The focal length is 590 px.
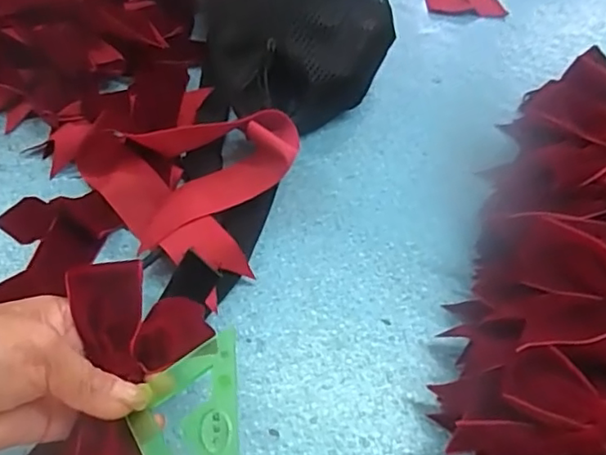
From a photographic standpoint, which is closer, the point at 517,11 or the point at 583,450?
the point at 583,450

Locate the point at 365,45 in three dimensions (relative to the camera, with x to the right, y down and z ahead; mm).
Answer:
(42, -131, 444)

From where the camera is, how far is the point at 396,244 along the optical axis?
0.412 meters

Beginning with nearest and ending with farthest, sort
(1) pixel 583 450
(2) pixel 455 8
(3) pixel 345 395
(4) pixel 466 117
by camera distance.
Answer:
(1) pixel 583 450 → (3) pixel 345 395 → (4) pixel 466 117 → (2) pixel 455 8

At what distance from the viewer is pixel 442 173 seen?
17.70 inches

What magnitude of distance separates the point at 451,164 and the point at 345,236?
103 millimetres

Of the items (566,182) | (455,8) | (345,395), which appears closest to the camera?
(345,395)

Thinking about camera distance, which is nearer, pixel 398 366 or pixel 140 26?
pixel 398 366

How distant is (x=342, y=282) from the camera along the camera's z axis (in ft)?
1.281

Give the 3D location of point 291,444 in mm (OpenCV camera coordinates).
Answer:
(-8, 121, 330)

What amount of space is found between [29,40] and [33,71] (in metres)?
0.023

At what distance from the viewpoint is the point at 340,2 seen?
17.35 inches

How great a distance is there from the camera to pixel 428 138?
466mm

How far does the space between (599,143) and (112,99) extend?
12.88 inches

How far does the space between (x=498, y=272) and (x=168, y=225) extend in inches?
7.82

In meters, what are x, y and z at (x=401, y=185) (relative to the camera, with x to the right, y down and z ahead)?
(0.067, -0.029, 0.440)

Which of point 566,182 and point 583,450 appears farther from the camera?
point 566,182

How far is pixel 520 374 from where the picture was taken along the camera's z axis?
1.068ft

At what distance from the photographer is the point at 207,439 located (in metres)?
0.258

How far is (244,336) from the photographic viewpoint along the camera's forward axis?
0.360 m

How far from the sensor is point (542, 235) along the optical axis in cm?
37.0

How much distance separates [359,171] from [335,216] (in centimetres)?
4.4

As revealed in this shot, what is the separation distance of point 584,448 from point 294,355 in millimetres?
150
